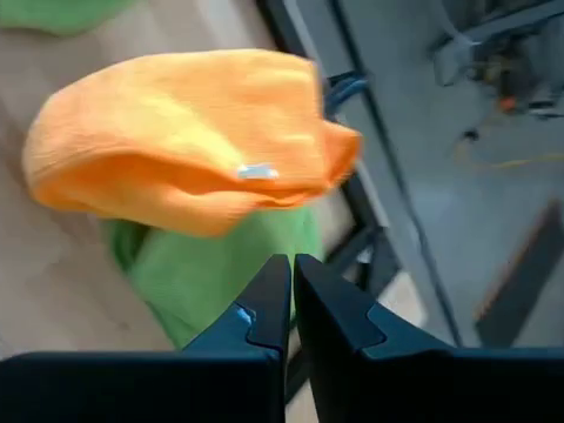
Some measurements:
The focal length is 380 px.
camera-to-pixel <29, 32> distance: 23 centimeters
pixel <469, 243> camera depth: 233 centimeters
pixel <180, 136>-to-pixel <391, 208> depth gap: 165 centimeters
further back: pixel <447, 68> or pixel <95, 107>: pixel <447, 68>
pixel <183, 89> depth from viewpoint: 24 centimeters
